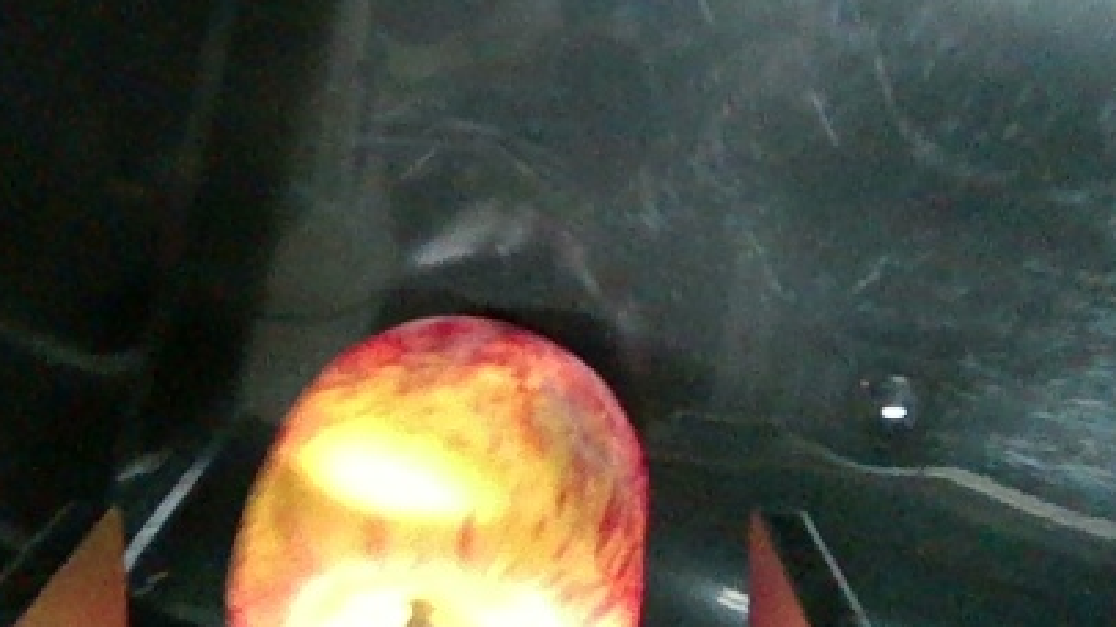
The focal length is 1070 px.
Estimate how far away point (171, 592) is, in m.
0.253
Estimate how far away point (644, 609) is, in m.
0.234
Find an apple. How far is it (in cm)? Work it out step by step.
Location: (443, 532)
Opposite edges: (246, 509), (638, 607)
Size in the image = √((638 − 246)² + (607 − 509)²) = 404 px
Physical size ≈ 6.4 cm
Depth = focal length × physical size / size in the image = 1070 × 6.4 / 404 = 17.0 cm
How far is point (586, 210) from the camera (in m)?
0.214
